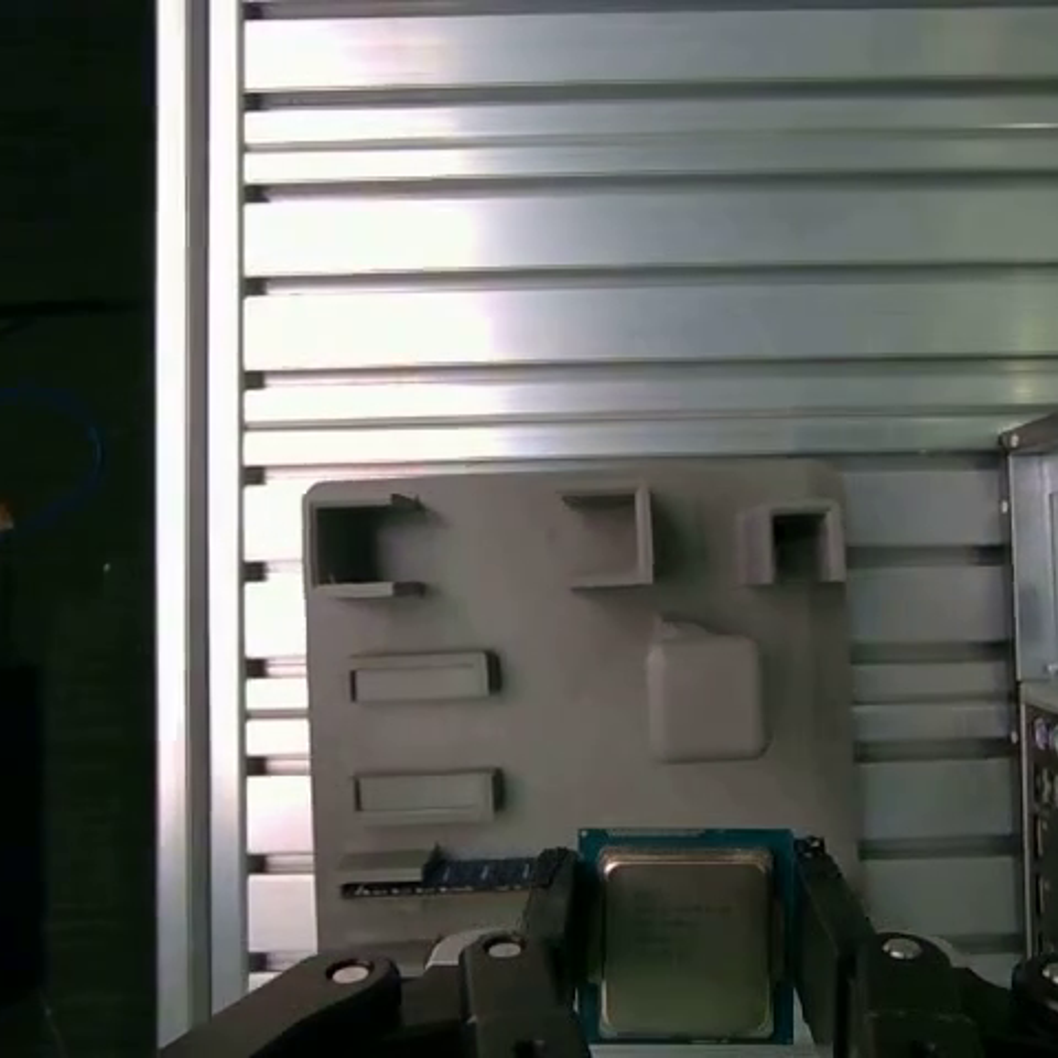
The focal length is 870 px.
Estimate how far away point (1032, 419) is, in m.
0.363
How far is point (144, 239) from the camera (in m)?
1.224
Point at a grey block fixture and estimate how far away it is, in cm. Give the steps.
Pixel: (549, 655)
Edge pixels: (309, 716), (846, 684)
Apparent size = sqrt((846 - 309)^2 + (716 - 684)^2) = 538 px
True size: about 21.6 cm
Depth = focal length * true size / apparent size = 870 * 21.6 / 538 = 34.9 cm
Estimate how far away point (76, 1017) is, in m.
1.175
